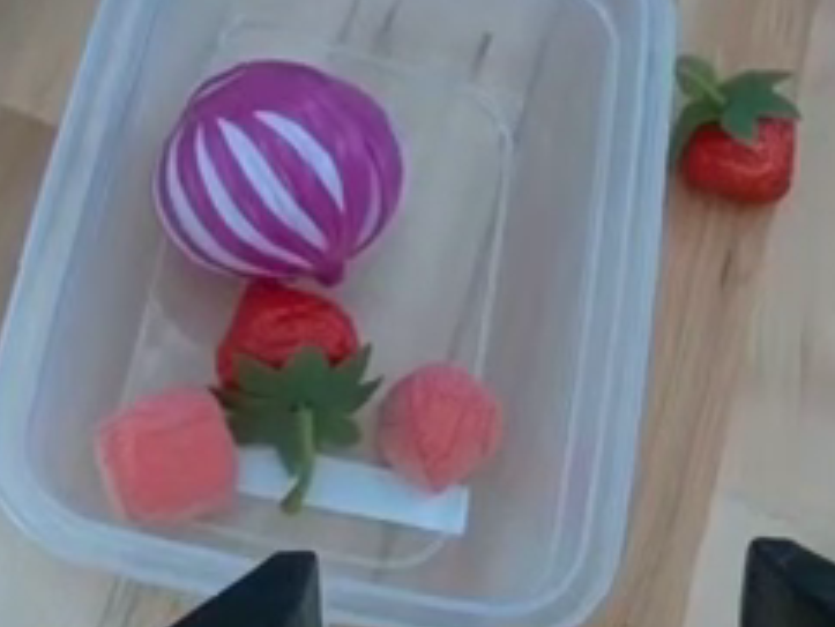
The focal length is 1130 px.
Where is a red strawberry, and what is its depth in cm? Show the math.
Pixel: (285, 320)
Edges: (223, 338), (342, 312)
Span in pixels = √((342 - 223)² + (338 - 312)²) = 122 px
Actual span ≈ 2.6 cm
Depth = focal length × actual span / span in pixels = 1130 × 2.6 / 122 = 24.1 cm
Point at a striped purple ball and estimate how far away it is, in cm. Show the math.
Pixel: (278, 185)
Edges: (173, 130), (386, 221)
Span in pixels = √((386 - 173)² + (221 - 130)²) = 232 px
Actual span ≈ 4.8 cm
Depth = focal length × actual span / span in pixels = 1130 × 4.8 / 232 = 23.4 cm
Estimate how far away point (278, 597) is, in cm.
9.3
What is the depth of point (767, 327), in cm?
30.8
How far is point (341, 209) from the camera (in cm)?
23.2
